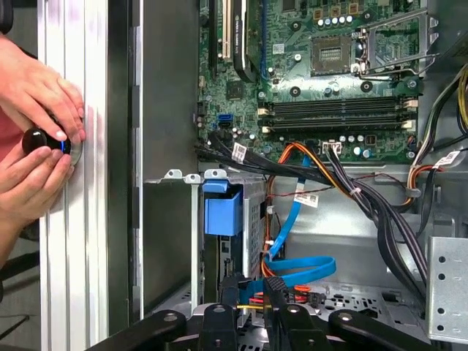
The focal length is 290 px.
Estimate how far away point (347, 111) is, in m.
0.308
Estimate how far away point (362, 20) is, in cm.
30.8
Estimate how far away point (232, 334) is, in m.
0.093
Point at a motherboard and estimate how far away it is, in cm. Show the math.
Position in the image: (285, 78)
Edges: (198, 81), (421, 81)
Apparent span = 421 - 198 = 223 px
Physical span ≈ 24.6 cm
Distance from the camera = focal length * physical span / apparent span = 290 * 24.6 / 223 = 32.0 cm
